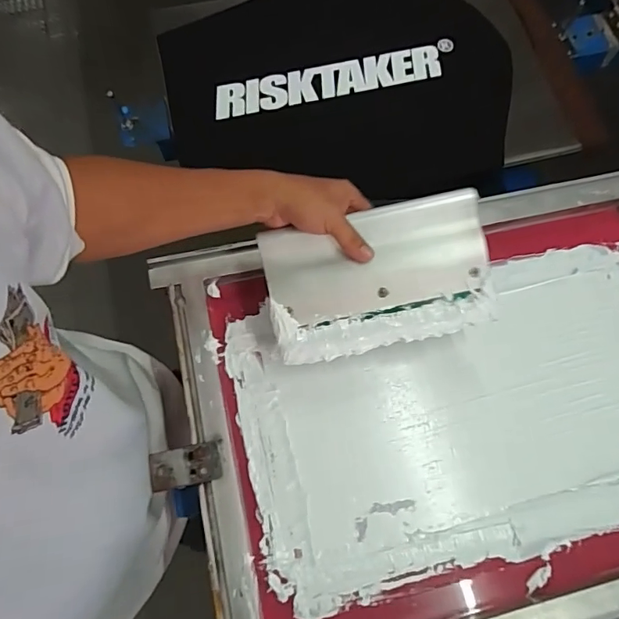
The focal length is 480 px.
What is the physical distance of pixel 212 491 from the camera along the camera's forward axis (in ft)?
1.59

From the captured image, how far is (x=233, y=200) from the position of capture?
463 millimetres

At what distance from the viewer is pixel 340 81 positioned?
719 millimetres

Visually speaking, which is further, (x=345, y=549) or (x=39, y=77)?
(x=39, y=77)

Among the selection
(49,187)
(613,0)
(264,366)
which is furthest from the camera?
(613,0)

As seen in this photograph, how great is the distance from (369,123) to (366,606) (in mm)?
615

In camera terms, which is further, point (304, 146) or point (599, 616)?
point (304, 146)

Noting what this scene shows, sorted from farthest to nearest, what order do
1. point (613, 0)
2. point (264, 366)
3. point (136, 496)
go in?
point (613, 0) > point (264, 366) > point (136, 496)

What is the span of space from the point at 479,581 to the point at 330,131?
60.0cm

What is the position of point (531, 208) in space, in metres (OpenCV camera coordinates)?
(0.283, -0.129, 0.612)

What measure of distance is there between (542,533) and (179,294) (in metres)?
0.47

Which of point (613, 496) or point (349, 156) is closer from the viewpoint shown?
point (613, 496)

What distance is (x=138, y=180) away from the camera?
43.5 centimetres

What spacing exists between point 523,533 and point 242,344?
365 mm

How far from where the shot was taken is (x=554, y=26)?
0.76 m

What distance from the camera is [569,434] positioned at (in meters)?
0.54

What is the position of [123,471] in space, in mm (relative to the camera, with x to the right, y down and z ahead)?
(-160, 140, 414)

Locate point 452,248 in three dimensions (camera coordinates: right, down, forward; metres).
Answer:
(0.148, -0.063, 0.496)

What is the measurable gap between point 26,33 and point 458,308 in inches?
78.95

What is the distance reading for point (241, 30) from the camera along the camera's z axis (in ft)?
2.43

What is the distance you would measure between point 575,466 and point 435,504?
0.540 ft

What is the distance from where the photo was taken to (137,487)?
1.461 ft

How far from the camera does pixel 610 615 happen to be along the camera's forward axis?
458 mm
